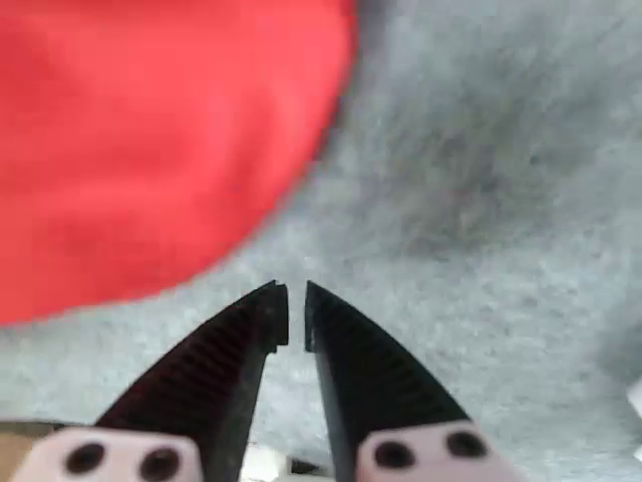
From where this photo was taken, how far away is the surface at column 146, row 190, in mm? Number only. 112
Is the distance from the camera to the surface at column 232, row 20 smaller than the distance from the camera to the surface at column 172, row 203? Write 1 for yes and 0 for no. 1
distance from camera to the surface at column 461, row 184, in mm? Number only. 107
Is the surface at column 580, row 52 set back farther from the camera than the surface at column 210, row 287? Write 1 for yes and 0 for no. 0
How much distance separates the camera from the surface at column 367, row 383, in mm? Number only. 95
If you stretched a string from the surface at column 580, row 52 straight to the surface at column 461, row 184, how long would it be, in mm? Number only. 35
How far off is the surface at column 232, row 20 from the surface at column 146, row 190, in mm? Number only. 49
